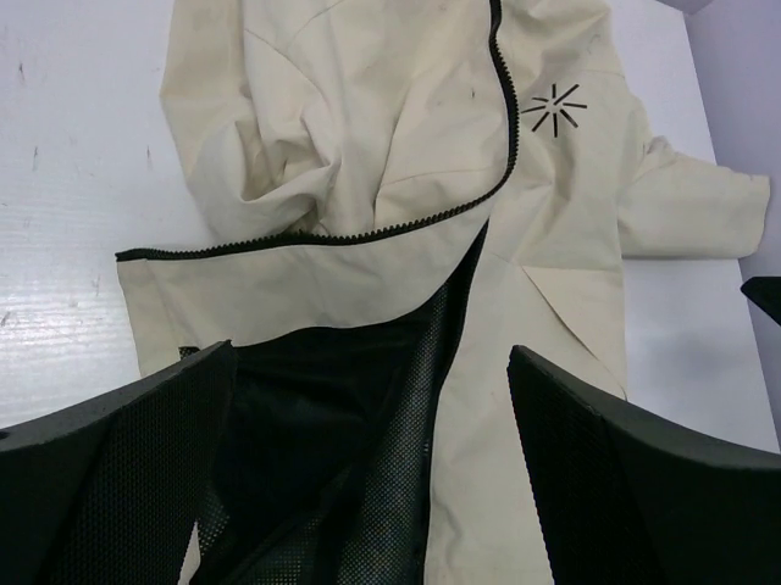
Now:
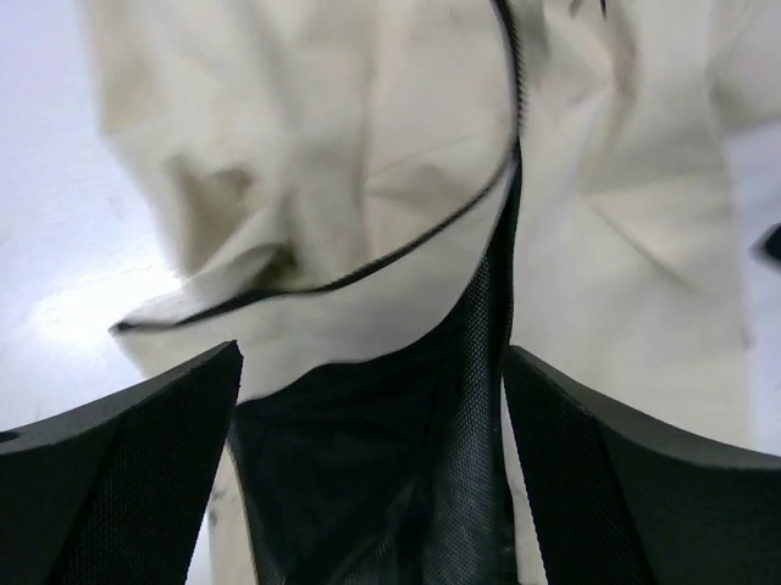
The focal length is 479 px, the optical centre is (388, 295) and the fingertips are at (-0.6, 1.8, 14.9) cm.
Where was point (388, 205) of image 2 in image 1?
[395, 209]
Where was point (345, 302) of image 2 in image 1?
[359, 259]
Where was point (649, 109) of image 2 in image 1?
[577, 210]
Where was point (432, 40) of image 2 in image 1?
[450, 106]
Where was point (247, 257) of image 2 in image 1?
[294, 202]
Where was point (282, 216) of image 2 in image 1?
[329, 180]
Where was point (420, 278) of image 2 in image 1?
[421, 254]
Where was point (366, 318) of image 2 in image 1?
[368, 281]
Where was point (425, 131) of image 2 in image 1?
[436, 161]
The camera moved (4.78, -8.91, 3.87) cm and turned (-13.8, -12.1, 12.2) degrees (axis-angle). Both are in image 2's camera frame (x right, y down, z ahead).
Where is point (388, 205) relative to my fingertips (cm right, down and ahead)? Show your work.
Same point in image 1: (395, 209)
Lens distortion: small
Corrected for the turn = (395, 209) rotated by (13.8, 12.1, -12.2) degrees = (469, 68)
Shift in y = 68 - 205 = -137 px
Pixels from centre = 68 - 295 = -227 px
Depth = (focal length · move down - pixels from centre · move ahead) / shift = (479 · (-8.91) - (-227) · 3.87) / (-137) = (-4267.89 - (-878.49)) / (-137) = -3389.4 / (-137) = 24.7 cm
Right of the camera = (x - centre x) · depth / focal length = (388 - 388) · 24.7 / 479 = 0.0 cm
Down from the camera = (y - centre y) · depth / focal length = (205 - 295) · 24.7 / 479 = -4.6 cm
From the fingertips = (right, down, depth) - fingertips = (0.0, -4.6, 24.7) - (-0.6, 1.8, 14.9) = (0.6, -6.4, 9.8) cm
If I closed now, would that point be between the fingertips? no
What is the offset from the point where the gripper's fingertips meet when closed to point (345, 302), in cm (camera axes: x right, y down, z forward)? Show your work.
Same point in image 1: (359, 259)
Lens distortion: small
Corrected for the turn = (359, 259) rotated by (13.8, 12.1, -12.2) degrees = (441, 134)
Shift in y = 134 - 302 = -168 px
Pixels from centre = 134 - 295 = -161 px
Depth = (focal length · move down - pixels from centre · move ahead) / shift = (479 · (-8.91) - (-161) · 3.87) / (-168) = (-4267.89 - (-623.07)) / (-168) = -3644.82 / (-168) = 21.7 cm
Right of the camera = (x - centre x) · depth / focal length = (345 - 388) · 21.7 / 479 = -1.9 cm
Down from the camera = (y - centre y) · depth / focal length = (302 - 295) · 21.7 / 479 = 0.3 cm
From the fingertips = (right, down, depth) - fingertips = (-1.9, 0.3, 21.7) - (-0.6, 1.8, 14.9) = (-1.3, -1.5, 6.8) cm
If I closed now, would that point be between the fingertips? no
